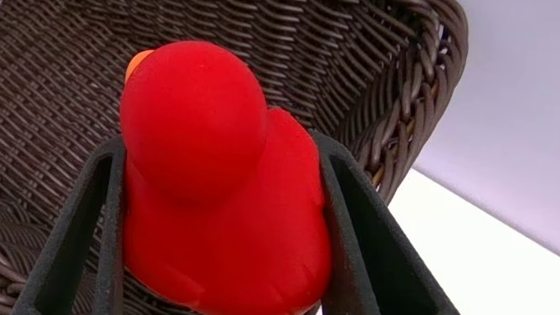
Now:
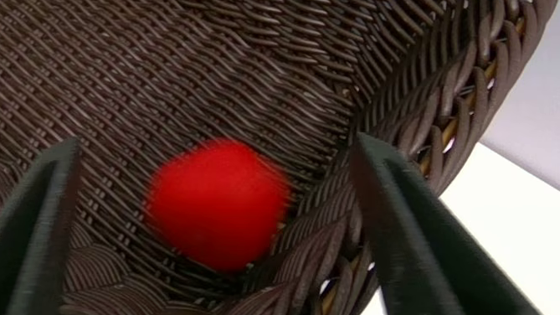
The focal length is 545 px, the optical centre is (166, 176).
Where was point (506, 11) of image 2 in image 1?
[423, 75]
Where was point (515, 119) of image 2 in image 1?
[451, 156]
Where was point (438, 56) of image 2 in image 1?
[377, 109]
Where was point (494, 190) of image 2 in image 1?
[438, 218]
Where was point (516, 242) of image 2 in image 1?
[457, 263]
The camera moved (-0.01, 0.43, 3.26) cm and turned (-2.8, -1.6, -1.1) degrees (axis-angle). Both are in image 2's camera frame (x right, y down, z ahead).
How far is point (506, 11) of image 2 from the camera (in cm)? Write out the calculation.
Match in image 1: (423, 75)
Lens distortion: small
With the camera's turn undone = (423, 75) rotated by (2.8, 1.6, 1.1) degrees = (447, 51)
Disparity in x = 447 - 506 = -59 px
Pixels from centre = 447 - 166 = 281 px
Depth = (focal length · move right - pixels from centre · move ahead) / disparity = (545 · (-0.01) - 281 · 3.26) / (-59) = (-5.45 - 916.06) / (-59) = -921.51 / (-59) = 15.6 cm
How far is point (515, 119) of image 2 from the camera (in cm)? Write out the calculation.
Match in image 1: (451, 156)
Lens distortion: small
With the camera's turn undone = (451, 156) rotated by (2.8, 1.6, 1.1) degrees = (472, 134)
Disparity in x = 472 - 515 = -43 px
Pixels from centre = 472 - 166 = 306 px
Depth = (focal length · move right - pixels from centre · move ahead) / disparity = (545 · (-0.01) - 306 · 3.26) / (-43) = (-5.45 - 997.56) / (-43) = -1003.01 / (-43) = 23.3 cm
